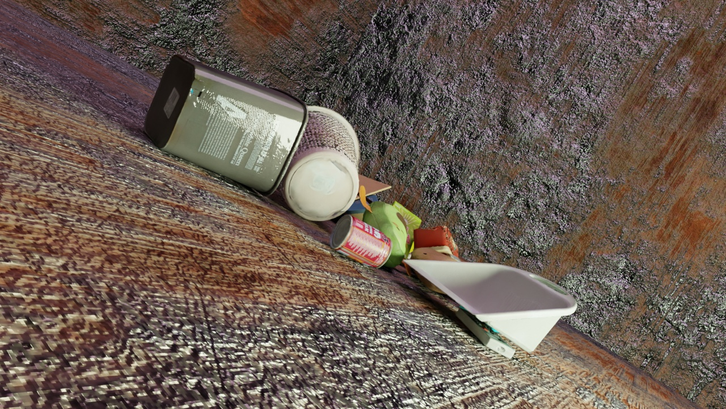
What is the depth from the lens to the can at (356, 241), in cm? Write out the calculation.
Opposite edges: (333, 228), (389, 257)
Real size across the view ≈ 10.9 cm
Size in the image = sqrt((389 - 333)^2 + (257 - 228)^2) = 63 px
Focal length ≈ 520 px
Distance from the camera = focal length * real size / size in the image = 520 * 10.9 / 63 = 90.0 cm
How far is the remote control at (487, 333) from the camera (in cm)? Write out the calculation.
Opposite edges: (455, 313), (513, 356)
Real size across the view ≈ 12.5 cm
Size in the image = sqrt((513 - 455)^2 + (356 - 313)^2) = 72 px
Distance from the camera = focal length * real size / size in the image = 520 * 12.5 / 72 = 90.3 cm
